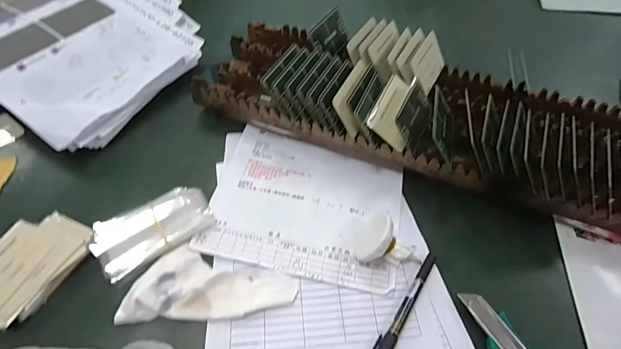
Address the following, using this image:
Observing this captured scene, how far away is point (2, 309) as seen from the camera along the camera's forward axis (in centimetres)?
29.8

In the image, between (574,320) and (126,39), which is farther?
(126,39)

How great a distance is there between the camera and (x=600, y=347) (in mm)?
305

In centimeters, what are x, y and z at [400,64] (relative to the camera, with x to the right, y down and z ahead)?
(11.1, -13.5, 42.1)

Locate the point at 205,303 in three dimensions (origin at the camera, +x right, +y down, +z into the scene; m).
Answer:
(-0.097, 0.119, 0.317)

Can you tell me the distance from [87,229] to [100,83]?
7.77 inches

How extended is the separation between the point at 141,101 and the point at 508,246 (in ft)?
1.555

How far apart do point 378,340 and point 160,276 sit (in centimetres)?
20.9

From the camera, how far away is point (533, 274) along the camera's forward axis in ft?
1.128

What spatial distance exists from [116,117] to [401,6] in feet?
1.799

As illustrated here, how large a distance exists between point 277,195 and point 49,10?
1.383 feet

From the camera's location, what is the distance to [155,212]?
0.364 m

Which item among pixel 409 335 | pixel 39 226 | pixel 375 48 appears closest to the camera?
pixel 409 335

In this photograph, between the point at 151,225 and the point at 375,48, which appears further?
the point at 375,48

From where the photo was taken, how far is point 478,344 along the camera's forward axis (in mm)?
306

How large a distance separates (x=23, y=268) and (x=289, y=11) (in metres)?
0.574

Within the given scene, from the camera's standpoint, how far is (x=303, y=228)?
36.8cm

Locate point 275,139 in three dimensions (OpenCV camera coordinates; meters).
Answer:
(-0.046, -0.045, 0.446)

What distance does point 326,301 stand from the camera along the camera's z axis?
1.071 ft

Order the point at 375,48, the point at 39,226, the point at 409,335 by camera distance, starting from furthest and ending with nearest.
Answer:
the point at 375,48, the point at 39,226, the point at 409,335

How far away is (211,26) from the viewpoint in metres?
0.610

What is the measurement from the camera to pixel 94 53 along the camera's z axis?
1.488 ft

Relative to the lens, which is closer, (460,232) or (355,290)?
(355,290)
